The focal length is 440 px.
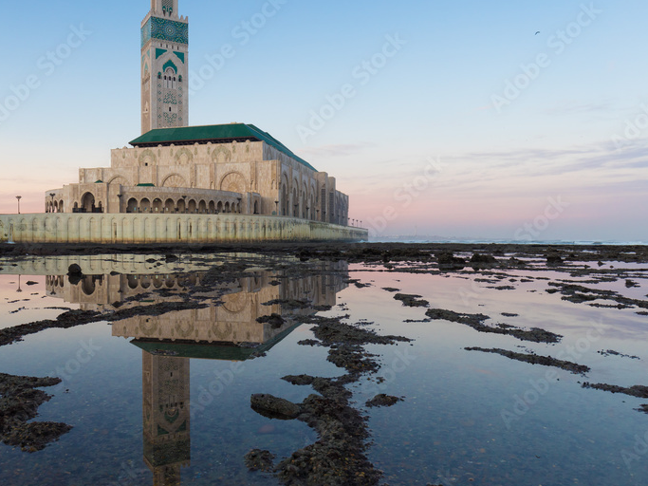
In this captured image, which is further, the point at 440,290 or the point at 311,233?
the point at 311,233

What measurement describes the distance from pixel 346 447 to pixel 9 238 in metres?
53.8

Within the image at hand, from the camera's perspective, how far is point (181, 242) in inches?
1847

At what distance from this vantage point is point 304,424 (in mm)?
4297

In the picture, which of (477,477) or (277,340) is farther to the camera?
(277,340)

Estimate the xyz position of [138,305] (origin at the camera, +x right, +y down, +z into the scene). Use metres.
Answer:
(-4.40, 1.47, 10.06)

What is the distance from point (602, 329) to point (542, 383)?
167 inches

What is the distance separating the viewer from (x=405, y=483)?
3.29 meters

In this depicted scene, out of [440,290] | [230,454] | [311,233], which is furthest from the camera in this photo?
[311,233]

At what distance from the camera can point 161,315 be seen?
8863mm

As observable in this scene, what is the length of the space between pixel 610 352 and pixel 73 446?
756 centimetres

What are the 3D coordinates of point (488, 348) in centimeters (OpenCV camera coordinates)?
(259, 169, 733)

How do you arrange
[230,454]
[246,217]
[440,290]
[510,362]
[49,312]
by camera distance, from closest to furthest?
[230,454] < [510,362] < [49,312] < [440,290] < [246,217]

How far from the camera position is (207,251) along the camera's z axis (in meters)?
37.6

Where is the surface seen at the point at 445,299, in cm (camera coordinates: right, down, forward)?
(333, 158, 1269)

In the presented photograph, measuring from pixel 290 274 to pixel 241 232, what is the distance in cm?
3452

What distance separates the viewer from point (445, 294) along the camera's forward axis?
13.7 metres

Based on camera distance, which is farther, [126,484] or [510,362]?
[510,362]

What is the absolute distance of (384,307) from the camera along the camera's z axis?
11106 millimetres

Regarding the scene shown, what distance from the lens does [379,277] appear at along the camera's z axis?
18729 mm

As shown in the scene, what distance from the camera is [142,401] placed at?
454cm

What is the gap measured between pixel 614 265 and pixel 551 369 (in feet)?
82.6

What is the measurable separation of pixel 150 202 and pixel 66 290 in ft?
171
